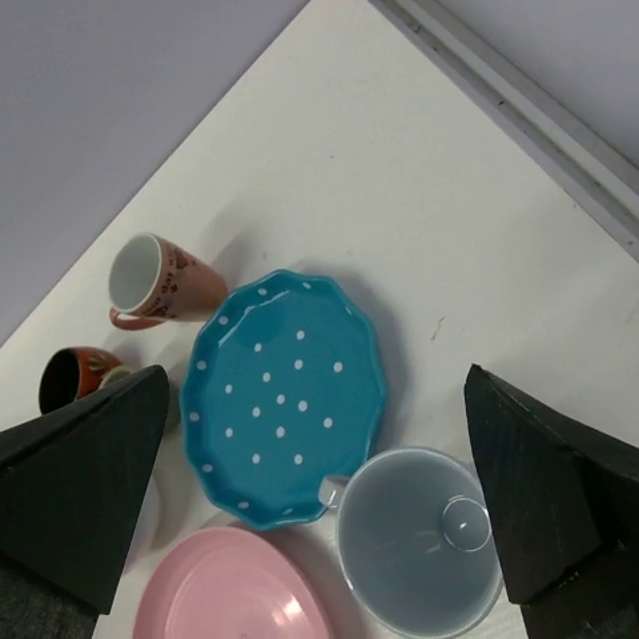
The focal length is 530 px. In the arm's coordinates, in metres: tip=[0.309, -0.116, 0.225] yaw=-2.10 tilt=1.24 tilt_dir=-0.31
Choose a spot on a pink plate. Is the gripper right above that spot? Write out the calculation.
Pink plate: at (225, 586)
Going straight down, the gripper lands at: (519, 433)
Gap right in the picture ~ -0.231 m
Gap up in the picture ~ -0.107 m
Picture right, in the arm's axes = (cos(yaw), sin(yaw)) = (cos(-2.10), sin(-2.10)) = (-0.505, -0.863)
Picture up, in the arm's axes = (-sin(yaw), cos(yaw)) = (0.863, -0.505)
Move = gap right * picture right + gap up * picture up = -0.231 * (-0.505, -0.863) + (-0.107) * (0.863, -0.505) = (0.024, 0.253) m
Goal = tip + move = (0.309, -0.116) + (0.024, 0.253) = (0.333, 0.137) m
Distance to move = sqrt(0.024**2 + 0.253**2) = 0.254 m
Lined up (within 0.02 m)? 0.254 >= 0.02, so no
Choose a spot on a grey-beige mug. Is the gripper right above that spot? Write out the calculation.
Grey-beige mug: at (416, 542)
Going straight down, the gripper lands at: (519, 433)
Gap right in the picture ~ -0.048 m
Gap up in the picture ~ -0.061 m
Picture right, in the arm's axes = (cos(yaw), sin(yaw)) = (cos(-2.10), sin(-2.10)) = (-0.505, -0.863)
Picture up, in the arm's axes = (-sin(yaw), cos(yaw)) = (0.863, -0.505)
Move = gap right * picture right + gap up * picture up = -0.048 * (-0.505, -0.863) + (-0.061) * (0.863, -0.505) = (-0.028, 0.072) m
Goal = tip + move = (0.309, -0.116) + (-0.028, 0.072) = (0.281, -0.044) m
Distance to move = sqrt((-0.028)**2 + 0.072**2) = 0.077 m
Lined up (within 0.02 m)? 0.077 >= 0.02, so no
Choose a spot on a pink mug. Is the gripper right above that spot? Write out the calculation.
Pink mug: at (160, 282)
Going straight down, the gripper lands at: (519, 433)
Gap right in the picture ~ -0.238 m
Gap up in the picture ~ 0.119 m
Picture right, in the arm's axes = (cos(yaw), sin(yaw)) = (cos(-2.10), sin(-2.10)) = (-0.505, -0.863)
Picture up, in the arm's axes = (-sin(yaw), cos(yaw)) = (0.863, -0.505)
Move = gap right * picture right + gap up * picture up = -0.238 * (-0.505, -0.863) + 0.119 * (0.863, -0.505) = (0.223, 0.145) m
Goal = tip + move = (0.309, -0.116) + (0.223, 0.145) = (0.532, 0.029) m
Distance to move = sqrt(0.223**2 + 0.145**2) = 0.266 m
Lined up (within 0.02 m)? 0.266 >= 0.02, so no
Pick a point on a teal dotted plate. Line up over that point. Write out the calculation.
Teal dotted plate: at (285, 393)
Going straight down, the gripper lands at: (519, 433)
Gap right in the picture ~ -0.172 m
Gap up in the picture ~ 0.037 m
Picture right, in the arm's axes = (cos(yaw), sin(yaw)) = (cos(-2.10), sin(-2.10)) = (-0.505, -0.863)
Picture up, in the arm's axes = (-sin(yaw), cos(yaw)) = (0.863, -0.505)
Move = gap right * picture right + gap up * picture up = -0.172 * (-0.505, -0.863) + 0.037 * (0.863, -0.505) = (0.119, 0.130) m
Goal = tip + move = (0.309, -0.116) + (0.119, 0.130) = (0.428, 0.014) m
Distance to move = sqrt(0.119**2 + 0.130**2) = 0.176 m
Lined up before the move (within 0.02 m)? 0.176 >= 0.02, so no
